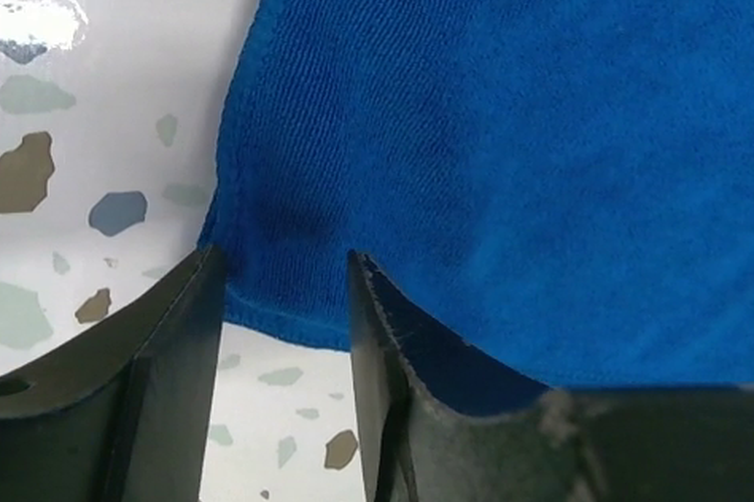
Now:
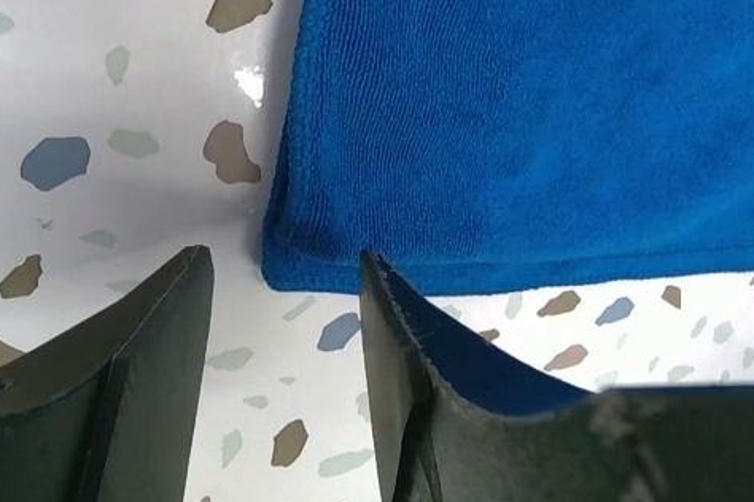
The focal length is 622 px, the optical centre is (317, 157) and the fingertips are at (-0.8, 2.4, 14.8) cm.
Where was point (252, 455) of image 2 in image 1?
[306, 458]
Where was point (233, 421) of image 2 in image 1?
[286, 429]
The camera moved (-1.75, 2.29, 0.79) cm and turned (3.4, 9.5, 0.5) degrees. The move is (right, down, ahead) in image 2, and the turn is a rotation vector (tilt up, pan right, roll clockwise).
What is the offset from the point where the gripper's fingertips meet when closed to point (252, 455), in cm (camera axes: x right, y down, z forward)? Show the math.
In image 1: (306, 458)
Lens distortion: small
With the camera's turn undone = (306, 458) rotated by (-3.4, -9.5, -0.5) degrees = (202, 511)
Shift in y = 511 - 455 = 56 px
Pixels from centre = 511 - 157 = 354 px
Depth = (focal length * move down - pixels from centre * move ahead) / shift = (622 * 2.29 - 354 * 0.79) / 56 = (1424.38 - 279.66) / 56 = 1144.72 / 56 = 20.4 cm
Right of the camera = (x - centre x) * depth / focal length = (252 - 317) * 20.4 / 622 = -2.1 cm
Down from the camera = (y - centre y) * depth / focal length = (455 - 157) * 20.4 / 622 = 9.8 cm
From the fingertips = (right, down, depth) - fingertips = (-2.1, 9.8, 20.4) - (-0.8, 2.4, 14.8) = (-1.3, 7.4, 5.6) cm
Between the fingers? no
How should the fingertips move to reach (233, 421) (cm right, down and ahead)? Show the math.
In image 1: (286, 429)
Lens distortion: small
With the camera's turn undone = (286, 429) rotated by (-3.4, -9.5, -0.5) degrees = (181, 482)
Shift in y = 482 - 421 = 61 px
Pixels from centre = 482 - 157 = 325 px
Depth = (focal length * move down - pixels from centre * move ahead) / shift = (622 * 2.29 - 325 * 0.79) / 61 = (1424.38 - 256.75) / 61 = 1167.63 / 61 = 19.1 cm
Right of the camera = (x - centre x) * depth / focal length = (233 - 317) * 19.1 / 622 = -2.6 cm
Down from the camera = (y - centre y) * depth / focal length = (421 - 157) * 19.1 / 622 = 8.1 cm
From the fingertips = (right, down, depth) - fingertips = (-2.6, 8.1, 19.1) - (-0.8, 2.4, 14.8) = (-1.8, 5.7, 4.3) cm
Between the fingers? no
